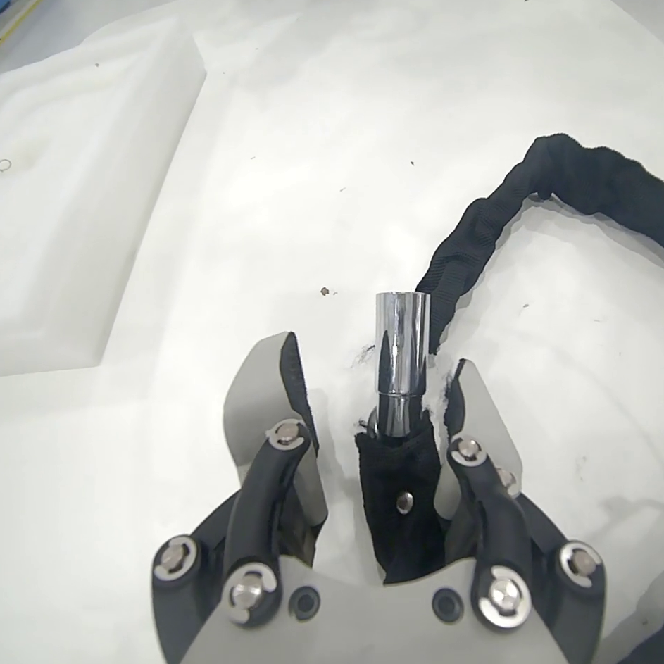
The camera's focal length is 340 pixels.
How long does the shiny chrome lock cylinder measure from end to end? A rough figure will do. 5 cm
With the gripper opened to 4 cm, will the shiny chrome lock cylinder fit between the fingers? yes
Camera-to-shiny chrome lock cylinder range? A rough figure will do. 11 cm
